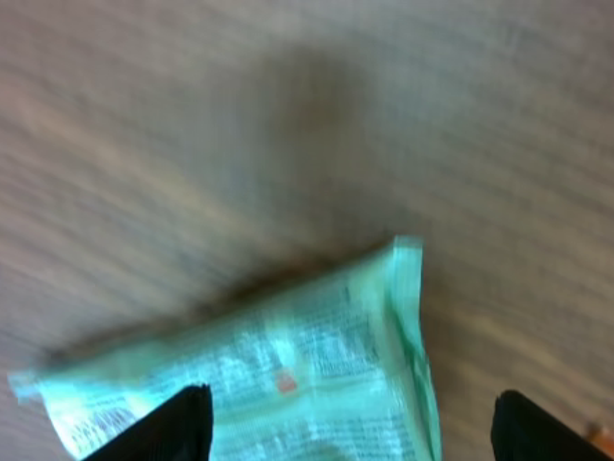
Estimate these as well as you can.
**Question:** if the hand moves 60 millimetres straight ahead, does it still fall short of the green packet seen at (312, 366)
(Y/N)
**Answer:** N

**Question:** what's the side-to-side gap from the fingers to the green packet seen at (312, 366)
No need to be exact. Don't use digits.
**Answer:** thirteen millimetres to the left

